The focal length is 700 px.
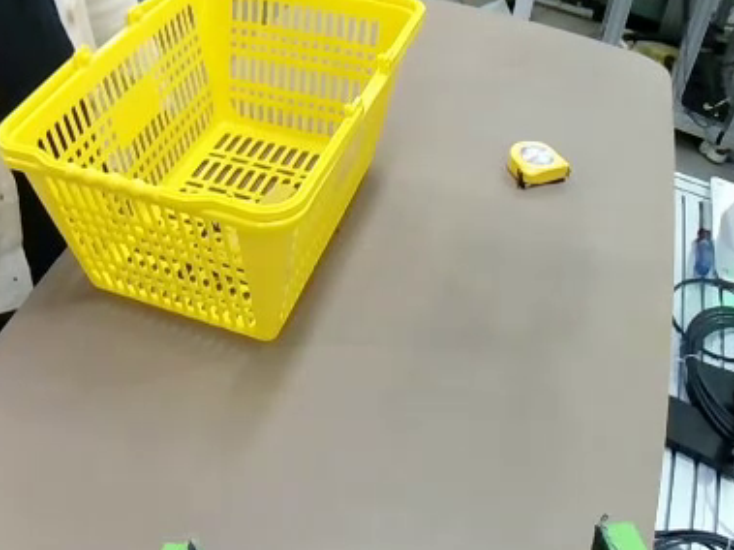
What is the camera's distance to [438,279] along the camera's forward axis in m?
0.670

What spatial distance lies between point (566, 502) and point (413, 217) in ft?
1.096

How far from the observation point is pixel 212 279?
0.541 m

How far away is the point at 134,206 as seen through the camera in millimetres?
481

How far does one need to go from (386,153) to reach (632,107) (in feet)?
1.261

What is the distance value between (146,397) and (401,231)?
30.4 centimetres

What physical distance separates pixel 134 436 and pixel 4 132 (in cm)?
26.1

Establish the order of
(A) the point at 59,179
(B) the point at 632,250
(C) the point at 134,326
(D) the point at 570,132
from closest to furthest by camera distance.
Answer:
(A) the point at 59,179 → (C) the point at 134,326 → (B) the point at 632,250 → (D) the point at 570,132

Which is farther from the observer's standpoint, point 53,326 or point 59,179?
point 53,326

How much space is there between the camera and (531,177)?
2.507ft

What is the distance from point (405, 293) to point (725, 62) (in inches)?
89.68

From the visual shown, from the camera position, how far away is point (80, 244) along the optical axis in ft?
1.833

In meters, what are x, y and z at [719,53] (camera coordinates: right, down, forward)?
(1.358, -0.886, 2.401)

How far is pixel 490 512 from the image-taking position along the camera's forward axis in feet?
1.678

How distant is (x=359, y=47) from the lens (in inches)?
27.25

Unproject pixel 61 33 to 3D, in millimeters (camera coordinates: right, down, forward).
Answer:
(-310, -251, 642)

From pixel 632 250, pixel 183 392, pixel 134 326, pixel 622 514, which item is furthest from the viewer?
pixel 632 250

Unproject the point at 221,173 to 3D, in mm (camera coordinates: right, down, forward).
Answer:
(-156, -111, 743)

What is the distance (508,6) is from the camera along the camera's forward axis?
2978mm

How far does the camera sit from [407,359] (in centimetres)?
60.4

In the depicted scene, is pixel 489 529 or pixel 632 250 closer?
pixel 489 529

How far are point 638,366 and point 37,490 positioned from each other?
21.06 inches

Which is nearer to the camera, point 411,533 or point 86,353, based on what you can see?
point 411,533
